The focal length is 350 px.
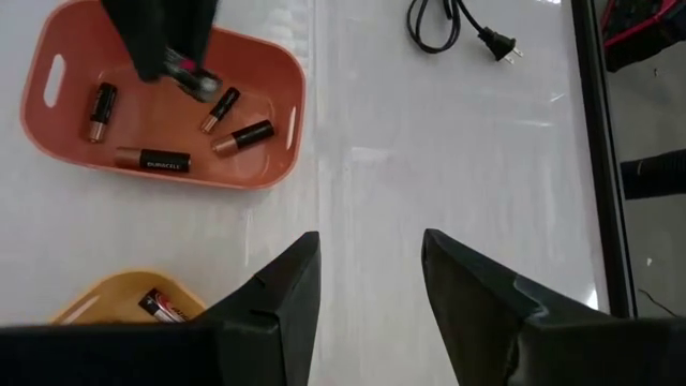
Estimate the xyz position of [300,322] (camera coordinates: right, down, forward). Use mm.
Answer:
(-9, 28, 75)

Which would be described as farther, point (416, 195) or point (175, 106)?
point (416, 195)

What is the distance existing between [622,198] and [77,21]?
52.4 centimetres

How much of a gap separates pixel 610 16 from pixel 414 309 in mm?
2236

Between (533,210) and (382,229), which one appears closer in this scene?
(382,229)

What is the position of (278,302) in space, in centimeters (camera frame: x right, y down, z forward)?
(-1.2, 2.0, 6.4)

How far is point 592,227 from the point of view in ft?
1.29

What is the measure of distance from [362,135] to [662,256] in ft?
6.51

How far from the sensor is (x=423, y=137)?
0.34 m

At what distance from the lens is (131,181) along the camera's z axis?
0.823 ft

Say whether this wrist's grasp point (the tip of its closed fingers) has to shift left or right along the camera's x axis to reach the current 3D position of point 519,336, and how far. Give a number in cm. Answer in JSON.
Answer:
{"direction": "right", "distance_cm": 2.0}

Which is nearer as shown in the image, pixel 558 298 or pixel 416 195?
pixel 558 298

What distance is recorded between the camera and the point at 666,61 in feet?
6.44

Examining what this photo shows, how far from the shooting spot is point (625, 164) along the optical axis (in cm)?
124.7

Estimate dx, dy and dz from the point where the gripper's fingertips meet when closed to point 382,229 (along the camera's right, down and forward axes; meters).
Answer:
(0.025, 0.014, 0.199)

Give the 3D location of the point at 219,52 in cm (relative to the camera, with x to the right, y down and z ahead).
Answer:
(-8.7, -10.0, 24.7)

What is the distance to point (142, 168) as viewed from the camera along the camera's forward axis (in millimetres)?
246

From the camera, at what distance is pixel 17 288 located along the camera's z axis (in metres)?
0.22

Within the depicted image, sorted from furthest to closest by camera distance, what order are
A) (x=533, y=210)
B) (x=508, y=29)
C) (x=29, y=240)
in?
1. (x=508, y=29)
2. (x=533, y=210)
3. (x=29, y=240)

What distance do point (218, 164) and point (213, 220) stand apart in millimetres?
43

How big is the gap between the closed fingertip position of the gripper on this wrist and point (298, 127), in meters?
0.15

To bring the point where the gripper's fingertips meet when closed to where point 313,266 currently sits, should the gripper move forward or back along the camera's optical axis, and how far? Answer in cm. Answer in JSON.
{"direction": "back", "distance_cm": 2.3}

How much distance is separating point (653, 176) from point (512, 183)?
1141 mm

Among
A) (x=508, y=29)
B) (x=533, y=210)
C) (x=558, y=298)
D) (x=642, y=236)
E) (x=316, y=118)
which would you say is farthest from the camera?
(x=642, y=236)

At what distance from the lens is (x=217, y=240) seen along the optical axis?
26.3 cm

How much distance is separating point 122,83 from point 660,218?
2.19 m

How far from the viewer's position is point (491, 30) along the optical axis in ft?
1.21
